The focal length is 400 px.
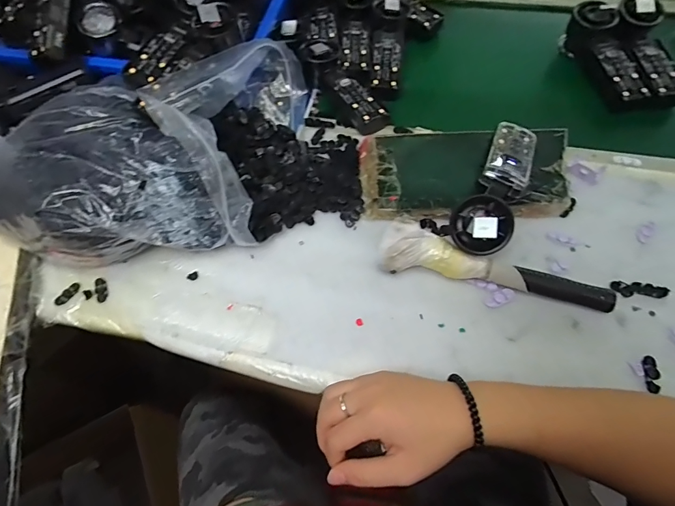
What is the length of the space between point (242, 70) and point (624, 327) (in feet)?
1.646

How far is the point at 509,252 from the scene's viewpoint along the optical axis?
1.433 feet

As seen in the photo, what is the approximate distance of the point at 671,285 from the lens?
1.319 ft

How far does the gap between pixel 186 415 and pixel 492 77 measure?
0.798m

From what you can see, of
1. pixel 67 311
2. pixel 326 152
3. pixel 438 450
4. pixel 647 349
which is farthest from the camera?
pixel 326 152

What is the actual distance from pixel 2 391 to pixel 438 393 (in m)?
0.411

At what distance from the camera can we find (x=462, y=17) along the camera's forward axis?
69.3 centimetres

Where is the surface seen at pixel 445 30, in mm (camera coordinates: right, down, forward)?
(197, -406, 723)

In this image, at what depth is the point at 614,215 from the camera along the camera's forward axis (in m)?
0.448

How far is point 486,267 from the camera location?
0.398 m

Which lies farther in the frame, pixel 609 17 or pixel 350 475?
pixel 609 17

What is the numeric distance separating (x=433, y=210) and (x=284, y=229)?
0.554ft

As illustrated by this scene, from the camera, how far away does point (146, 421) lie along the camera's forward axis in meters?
0.782

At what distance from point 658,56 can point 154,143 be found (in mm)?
660

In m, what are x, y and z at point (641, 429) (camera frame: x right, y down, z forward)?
(0.211, 0.123, 0.287)

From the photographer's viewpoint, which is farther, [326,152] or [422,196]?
[326,152]

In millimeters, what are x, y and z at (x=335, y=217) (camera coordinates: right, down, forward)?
(-3, -41, 460)

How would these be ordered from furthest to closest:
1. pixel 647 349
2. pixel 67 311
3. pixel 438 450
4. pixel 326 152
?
pixel 326 152, pixel 67 311, pixel 647 349, pixel 438 450

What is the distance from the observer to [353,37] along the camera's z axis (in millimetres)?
596

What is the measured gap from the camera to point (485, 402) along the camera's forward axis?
0.320 metres

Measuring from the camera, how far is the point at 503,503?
0.485 meters

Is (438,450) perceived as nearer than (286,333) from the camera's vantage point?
Yes

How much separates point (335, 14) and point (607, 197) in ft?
1.524
